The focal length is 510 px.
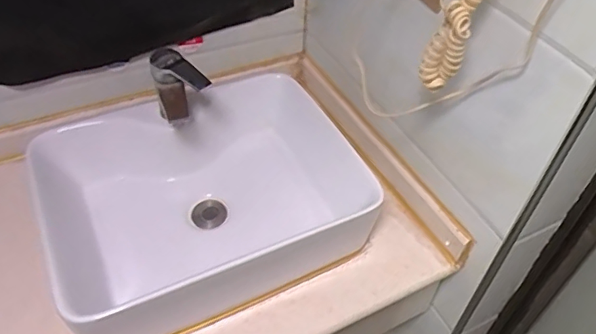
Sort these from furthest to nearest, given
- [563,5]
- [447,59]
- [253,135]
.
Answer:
[253,135] > [447,59] > [563,5]

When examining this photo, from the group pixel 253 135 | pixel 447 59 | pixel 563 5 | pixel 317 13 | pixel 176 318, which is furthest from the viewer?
pixel 317 13

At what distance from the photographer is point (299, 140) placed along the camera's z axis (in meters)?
0.928

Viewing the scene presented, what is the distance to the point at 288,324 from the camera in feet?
2.531

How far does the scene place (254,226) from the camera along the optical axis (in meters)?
0.866

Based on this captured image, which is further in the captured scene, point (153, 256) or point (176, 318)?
point (153, 256)

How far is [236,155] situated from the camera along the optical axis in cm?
94.0

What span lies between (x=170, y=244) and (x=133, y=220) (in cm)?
7.4

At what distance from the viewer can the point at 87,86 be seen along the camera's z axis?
37.52 inches

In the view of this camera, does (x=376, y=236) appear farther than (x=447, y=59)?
Yes

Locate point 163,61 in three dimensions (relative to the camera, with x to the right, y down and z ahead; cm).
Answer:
(-20.9, -16.5, 80.6)

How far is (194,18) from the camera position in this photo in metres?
0.964

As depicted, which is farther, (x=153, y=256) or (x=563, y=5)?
(x=153, y=256)

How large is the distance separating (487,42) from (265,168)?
429mm

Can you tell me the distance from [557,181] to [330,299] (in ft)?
1.223

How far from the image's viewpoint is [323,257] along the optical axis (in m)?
0.815

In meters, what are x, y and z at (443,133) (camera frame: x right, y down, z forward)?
(0.244, -0.056, 0.857)

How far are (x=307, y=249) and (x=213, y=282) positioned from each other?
14.6 cm

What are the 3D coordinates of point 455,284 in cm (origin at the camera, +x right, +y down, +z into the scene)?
(30.6, 22.8, 99.9)

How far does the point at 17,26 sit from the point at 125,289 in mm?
458

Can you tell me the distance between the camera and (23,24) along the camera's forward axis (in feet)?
2.758

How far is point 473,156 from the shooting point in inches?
34.01

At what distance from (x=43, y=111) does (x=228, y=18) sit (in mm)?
384
